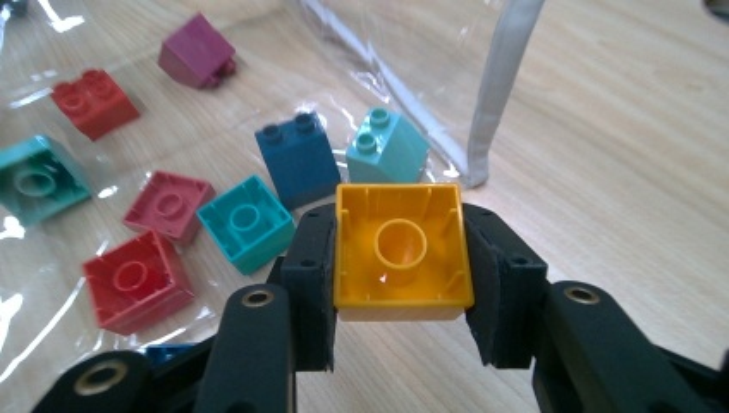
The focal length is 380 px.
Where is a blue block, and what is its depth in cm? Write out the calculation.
Pixel: (294, 147)
Opposite edges: (268, 172), (331, 148)
Size in the image = sqrt((331 - 268)^2 + (172 - 148)^2) = 67 px
True size: about 3.1 cm
Depth = focal length * true size / size in the image = 380 * 3.1 / 67 = 17.6 cm
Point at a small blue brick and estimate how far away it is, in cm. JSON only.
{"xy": [387, 148], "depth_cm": 17.1}
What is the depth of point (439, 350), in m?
0.155
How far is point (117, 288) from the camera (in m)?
0.149
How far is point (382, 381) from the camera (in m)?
0.150
